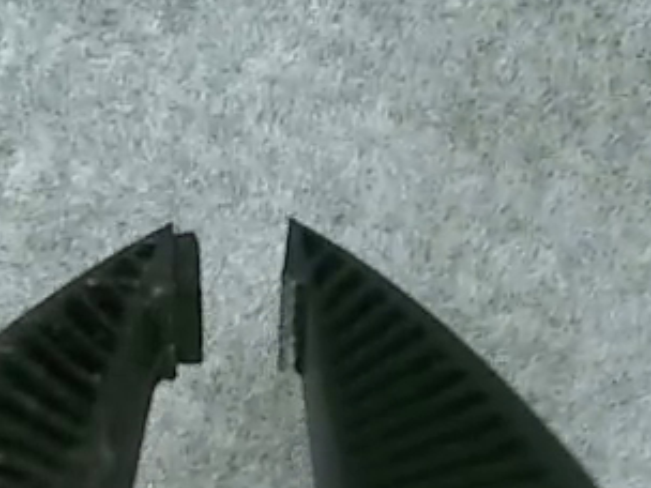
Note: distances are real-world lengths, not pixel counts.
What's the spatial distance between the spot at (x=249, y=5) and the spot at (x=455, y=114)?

Approximately 53 millimeters

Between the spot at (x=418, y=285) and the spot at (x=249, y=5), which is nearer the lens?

The spot at (x=249, y=5)

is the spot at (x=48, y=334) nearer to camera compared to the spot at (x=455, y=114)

Yep

